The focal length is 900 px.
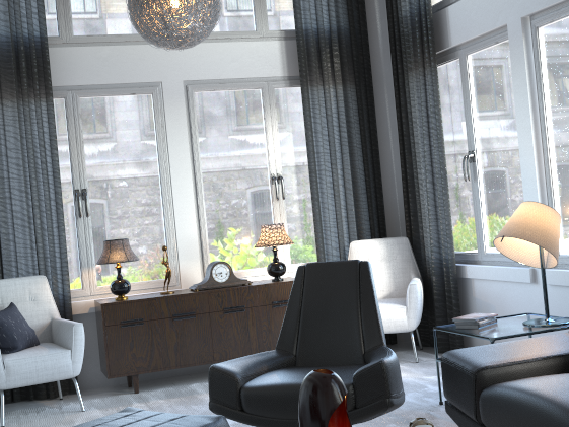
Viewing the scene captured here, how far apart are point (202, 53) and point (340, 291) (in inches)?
109

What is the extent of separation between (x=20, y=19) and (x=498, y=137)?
323 centimetres

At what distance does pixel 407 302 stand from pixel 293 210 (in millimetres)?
1207

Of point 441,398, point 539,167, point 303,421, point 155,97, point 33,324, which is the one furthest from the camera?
point 155,97

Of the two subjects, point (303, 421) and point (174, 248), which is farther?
point (174, 248)

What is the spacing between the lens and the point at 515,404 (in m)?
3.24

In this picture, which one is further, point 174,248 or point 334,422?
point 174,248

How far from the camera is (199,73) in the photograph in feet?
21.3

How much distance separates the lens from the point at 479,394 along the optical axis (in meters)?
3.53

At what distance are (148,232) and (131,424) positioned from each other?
3.20 m

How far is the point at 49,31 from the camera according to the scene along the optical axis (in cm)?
618

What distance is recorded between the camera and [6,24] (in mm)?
5932

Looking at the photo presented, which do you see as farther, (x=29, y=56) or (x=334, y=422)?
(x=29, y=56)

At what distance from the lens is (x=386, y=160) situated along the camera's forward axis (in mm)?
6923

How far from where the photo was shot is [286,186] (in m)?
6.69

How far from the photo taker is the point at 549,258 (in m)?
4.42

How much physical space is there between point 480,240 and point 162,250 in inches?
83.5

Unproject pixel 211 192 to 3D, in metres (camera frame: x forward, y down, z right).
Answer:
(6.51, -0.15, -0.53)

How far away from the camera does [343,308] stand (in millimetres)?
4311

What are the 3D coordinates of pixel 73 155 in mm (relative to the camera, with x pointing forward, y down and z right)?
(6187, -398, -1450)

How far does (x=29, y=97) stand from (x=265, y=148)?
5.60ft

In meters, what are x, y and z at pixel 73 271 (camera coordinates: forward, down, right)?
(6.19, 0.40, -1.45)

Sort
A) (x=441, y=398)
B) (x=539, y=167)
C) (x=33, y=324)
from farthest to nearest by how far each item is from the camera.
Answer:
(x=33, y=324) → (x=539, y=167) → (x=441, y=398)
